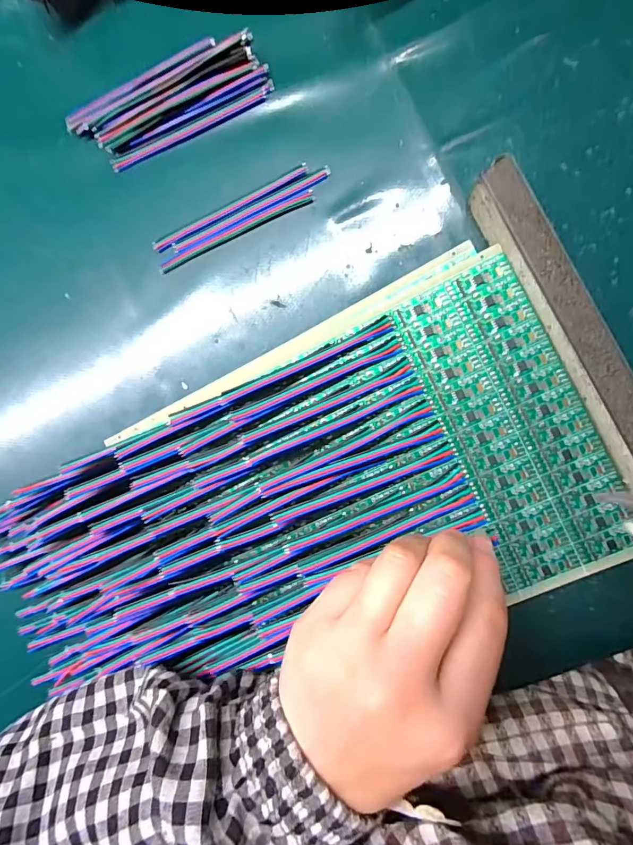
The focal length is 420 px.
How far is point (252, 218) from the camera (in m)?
0.241
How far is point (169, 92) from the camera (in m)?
0.236
